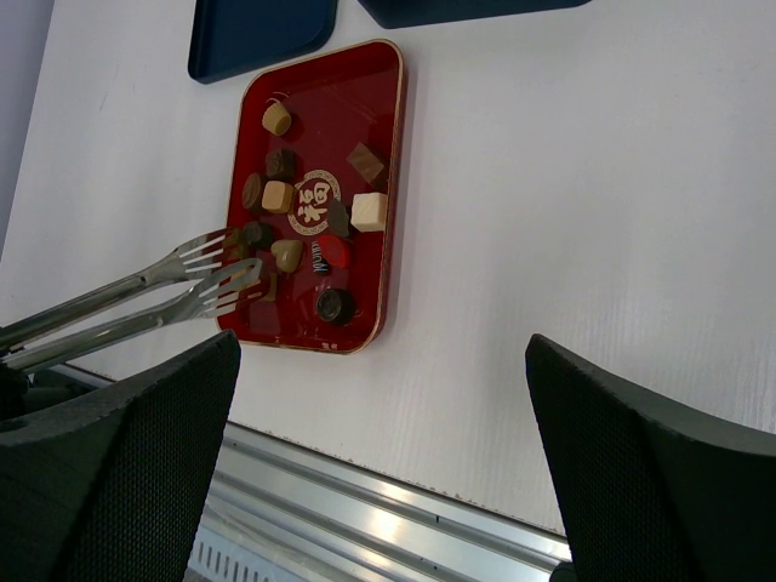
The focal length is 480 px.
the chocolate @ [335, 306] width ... 0.029 m
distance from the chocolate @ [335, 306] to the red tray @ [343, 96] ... 0.177 m
